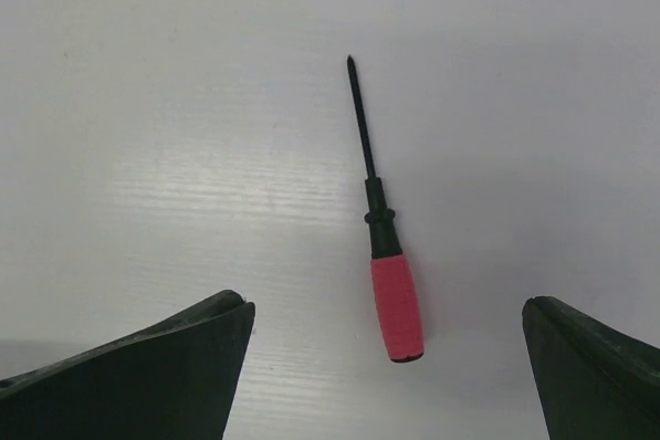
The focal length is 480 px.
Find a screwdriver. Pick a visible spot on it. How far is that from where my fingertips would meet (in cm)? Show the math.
Where the fingertips would meet: pixel (386, 296), depth ≈ 14.9 cm
Screwdriver: pixel (393, 283), depth ≈ 25.0 cm
Ahead = object depth - fingertip depth = 25.0 - 14.9 = 10.1 cm
Right of the fingertips ≈ 0.2 cm
Down from the fingertips ≈ 0.6 cm
Total distance = sqrt(ahead^2 + right^2 + down^2) = sqrt(10.1^2 + 0.2^2 + 0.6^2) = 10.1 cm
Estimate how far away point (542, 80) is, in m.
0.263
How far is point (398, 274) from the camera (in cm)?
25.1
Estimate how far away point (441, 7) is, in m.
0.258
